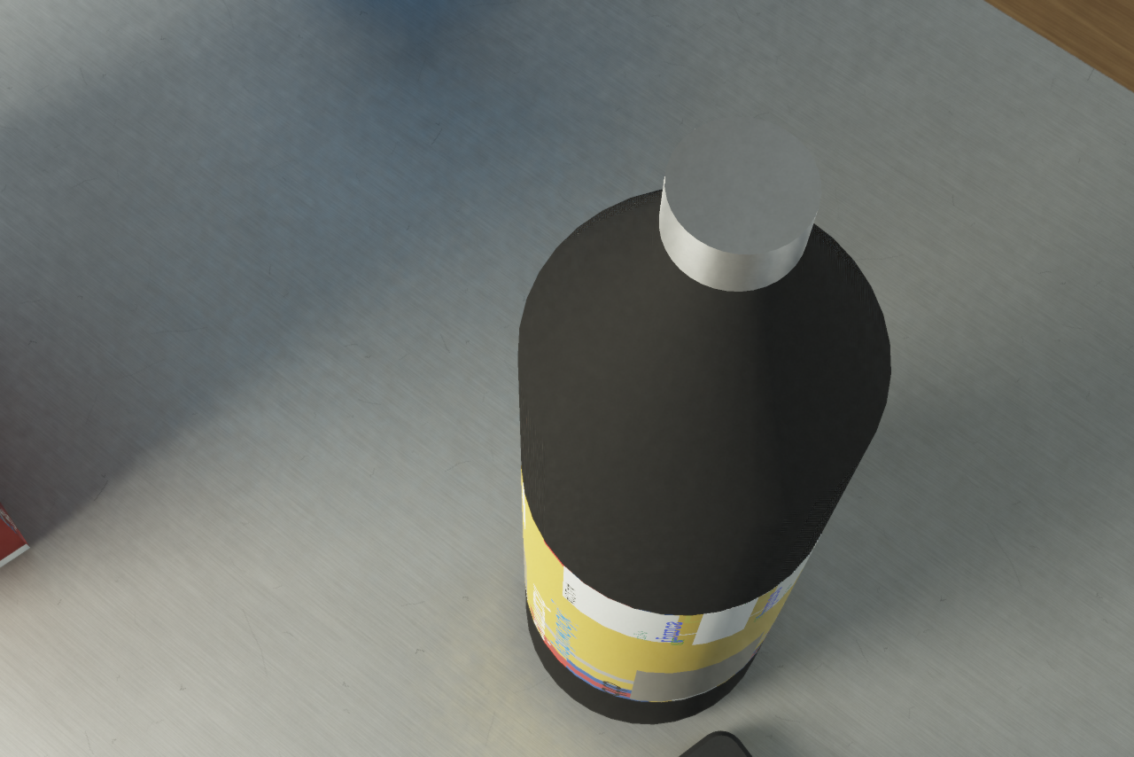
range the bottle at <689, 421> to the surface at <897, 340>: 31 cm
range to the bottle at <689, 421>: 34 cm
measured distance the surface at <453, 74> to the surface at <923, 348>: 23 cm
estimated depth of the surface at <727, 310>: 32 cm
the surface at <866, 330> vs the surface at <923, 348> nearer camera: the surface at <866, 330>
